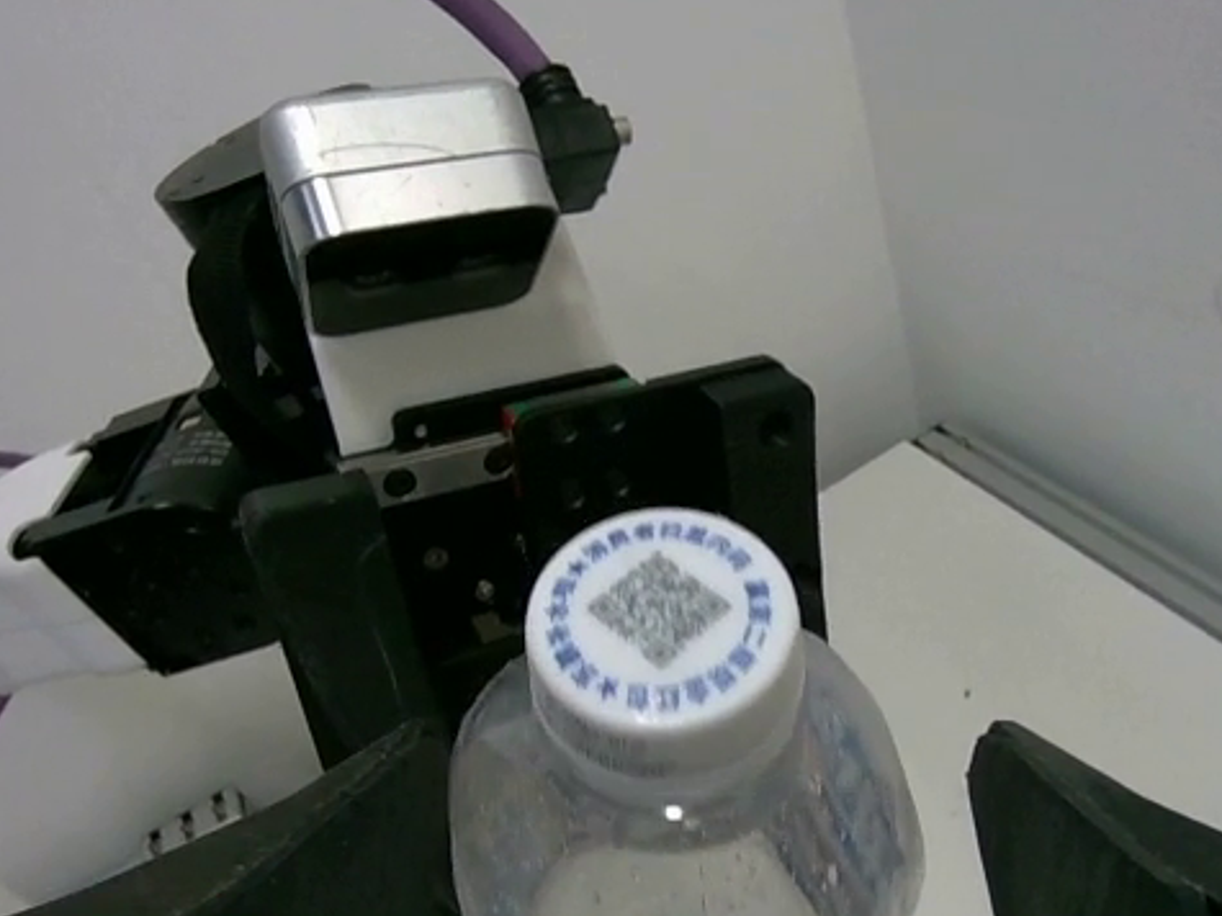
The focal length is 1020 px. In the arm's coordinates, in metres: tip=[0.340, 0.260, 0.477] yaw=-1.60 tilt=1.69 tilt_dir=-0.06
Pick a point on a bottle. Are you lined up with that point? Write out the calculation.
Bottle: pixel (690, 834)
Going straight down, the gripper lands at: (709, 743)
Error right in the picture: about 0.003 m
Error up in the picture: about -0.027 m
Picture right, in the arm's axes = (cos(yaw), sin(yaw)) = (cos(-1.60), sin(-1.60)) = (-0.029, -1.000)
Picture up, in the arm's axes = (-sin(yaw), cos(yaw)) = (1.000, -0.029)
Move = error right * picture right + error up * picture up = 0.003 * (-0.029, -1.000) + (-0.027) * (1.000, -0.029) = (-0.027, -0.002) m
Target = tip + move = (0.340, 0.260) + (-0.027, -0.002) = (0.313, 0.258) m
Length of the move = sqrt((-0.027)^2 + (-0.002)^2) = 0.027 m
Lined up (within 0.02 m)? 0.027 >= 0.02, so no
